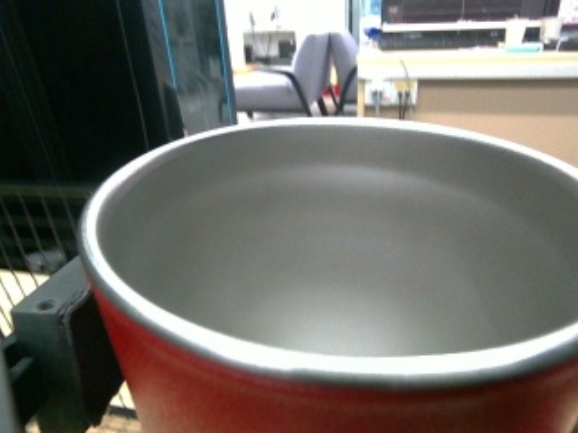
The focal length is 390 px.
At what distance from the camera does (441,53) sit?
4.455 feet

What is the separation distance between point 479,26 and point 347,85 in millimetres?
1838

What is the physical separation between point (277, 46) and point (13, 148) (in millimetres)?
3730

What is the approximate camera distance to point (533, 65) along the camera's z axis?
115.2 centimetres

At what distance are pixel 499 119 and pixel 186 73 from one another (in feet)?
3.679

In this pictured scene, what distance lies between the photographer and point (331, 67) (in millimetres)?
3359

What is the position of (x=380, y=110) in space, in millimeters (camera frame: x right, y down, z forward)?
(309, -357, 1319)

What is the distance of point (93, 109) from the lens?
48.50 inches

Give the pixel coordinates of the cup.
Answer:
(367, 271)

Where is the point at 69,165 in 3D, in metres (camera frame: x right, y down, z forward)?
(-0.731, -0.172, 1.321)

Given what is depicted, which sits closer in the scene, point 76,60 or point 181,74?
point 76,60

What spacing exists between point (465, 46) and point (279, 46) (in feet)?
10.870

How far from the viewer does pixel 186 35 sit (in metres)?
1.468

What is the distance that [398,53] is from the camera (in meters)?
1.398

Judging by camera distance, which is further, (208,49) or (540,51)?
(208,49)

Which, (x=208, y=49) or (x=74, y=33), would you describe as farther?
(x=208, y=49)

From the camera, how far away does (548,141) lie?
4.132 ft

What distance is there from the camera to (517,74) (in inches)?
46.30
